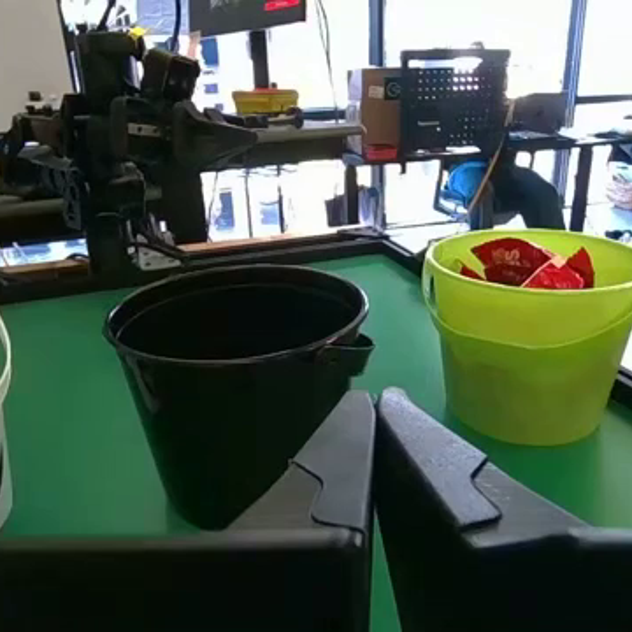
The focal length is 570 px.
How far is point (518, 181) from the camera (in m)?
3.032
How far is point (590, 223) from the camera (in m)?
4.243
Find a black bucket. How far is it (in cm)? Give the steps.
Pixel: (229, 432)
Endpoints: (145, 422), (366, 337)
Size in pixels = √((366 − 145)² + (422 − 337)²) = 237 px
Actual size ≈ 12.5 cm
Depth = focal length × actual size ÷ size in pixels = 570 × 12.5 ÷ 237 = 30.1 cm
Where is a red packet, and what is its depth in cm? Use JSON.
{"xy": [580, 262], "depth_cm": 38.2}
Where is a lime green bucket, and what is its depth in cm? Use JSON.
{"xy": [506, 315], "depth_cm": 34.1}
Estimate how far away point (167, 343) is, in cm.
37.0
